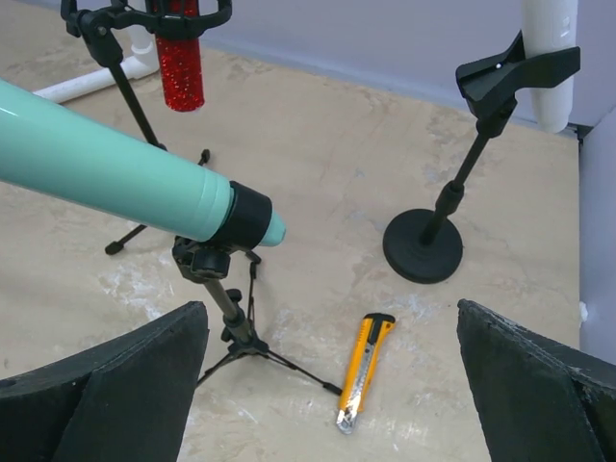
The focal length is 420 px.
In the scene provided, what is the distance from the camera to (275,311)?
1.747 feet

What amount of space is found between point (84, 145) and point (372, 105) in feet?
1.964

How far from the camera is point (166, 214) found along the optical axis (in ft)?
0.564

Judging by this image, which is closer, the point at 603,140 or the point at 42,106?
the point at 42,106

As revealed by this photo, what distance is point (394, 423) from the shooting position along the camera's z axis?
472mm

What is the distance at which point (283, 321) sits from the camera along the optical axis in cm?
52.6

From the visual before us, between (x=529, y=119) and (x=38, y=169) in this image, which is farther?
(x=529, y=119)

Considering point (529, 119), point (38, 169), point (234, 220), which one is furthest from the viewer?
point (529, 119)

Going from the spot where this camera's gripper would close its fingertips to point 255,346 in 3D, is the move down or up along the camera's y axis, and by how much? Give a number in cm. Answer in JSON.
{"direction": "down", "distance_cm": 9.5}

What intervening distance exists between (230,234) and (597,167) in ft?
2.202

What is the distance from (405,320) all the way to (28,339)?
45.8 cm

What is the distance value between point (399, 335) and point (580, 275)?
284 millimetres

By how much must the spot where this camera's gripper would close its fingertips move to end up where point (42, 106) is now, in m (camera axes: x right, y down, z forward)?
(-0.099, -0.071, 0.002)

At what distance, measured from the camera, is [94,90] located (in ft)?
2.256

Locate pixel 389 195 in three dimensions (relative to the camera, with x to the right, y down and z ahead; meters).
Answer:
(0.121, -0.052, 0.612)

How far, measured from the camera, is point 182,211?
0.570 ft

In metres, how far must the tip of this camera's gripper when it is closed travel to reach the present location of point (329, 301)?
0.396

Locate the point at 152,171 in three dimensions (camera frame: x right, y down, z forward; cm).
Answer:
(-6.0, -2.3, 16.6)

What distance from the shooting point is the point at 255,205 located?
0.628ft

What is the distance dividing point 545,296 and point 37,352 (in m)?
0.642

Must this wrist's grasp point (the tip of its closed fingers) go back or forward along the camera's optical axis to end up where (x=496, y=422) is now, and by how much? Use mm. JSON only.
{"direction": "back", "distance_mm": 40}

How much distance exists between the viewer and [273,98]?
69.6 centimetres

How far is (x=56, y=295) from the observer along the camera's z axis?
1.775 ft

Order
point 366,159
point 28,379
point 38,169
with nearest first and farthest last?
point 28,379 < point 38,169 < point 366,159

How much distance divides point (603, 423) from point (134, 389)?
0.301 feet

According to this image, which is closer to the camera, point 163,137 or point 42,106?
point 42,106

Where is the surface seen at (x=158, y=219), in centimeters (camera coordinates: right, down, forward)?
(-6.0, -0.4, 17.3)
